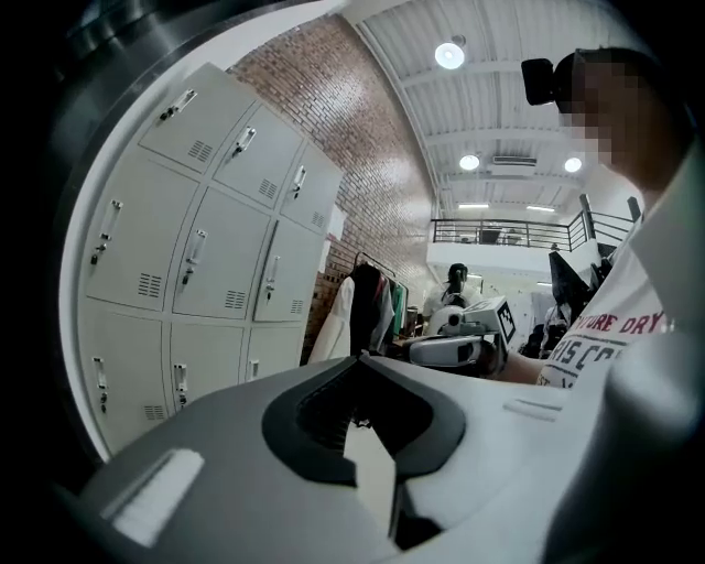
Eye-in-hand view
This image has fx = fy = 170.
From this vantage point, how far off is the spot at (380, 282)?
(1) 140 cm
(2) 339 cm
(3) 90 cm
(4) 218 cm
1
Hey, which is nearer the camera, the spot at (390, 238) or the spot at (237, 141)?
(1) the spot at (237, 141)
(2) the spot at (390, 238)
1
Find the distance between the spot at (217, 266) and the camera.
(1) 99 cm
(2) 206 cm
(3) 47 cm
3
How much distance separates the camera from the spot at (342, 191)?
(1) 64 cm
(2) 41 cm
(3) 157 cm
(4) 100 cm
3
